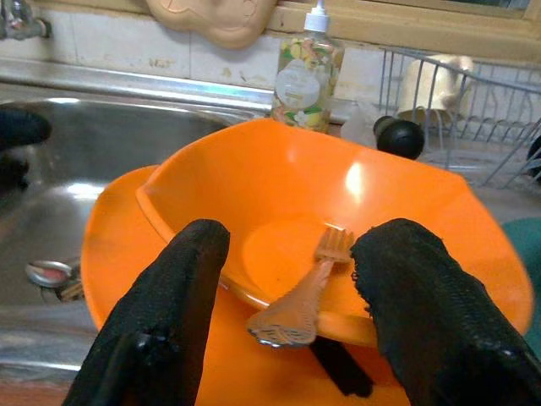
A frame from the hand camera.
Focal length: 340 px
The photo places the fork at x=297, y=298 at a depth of 0.13 m.
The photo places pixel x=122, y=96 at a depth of 0.54 m.
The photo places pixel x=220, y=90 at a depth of 0.55 m.
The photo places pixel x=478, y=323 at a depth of 0.06 m.
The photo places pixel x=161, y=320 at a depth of 0.06 m.
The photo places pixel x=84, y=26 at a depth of 0.54 m.
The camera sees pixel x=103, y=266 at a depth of 0.18 m.
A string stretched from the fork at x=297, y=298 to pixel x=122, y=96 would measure 0.51 m.
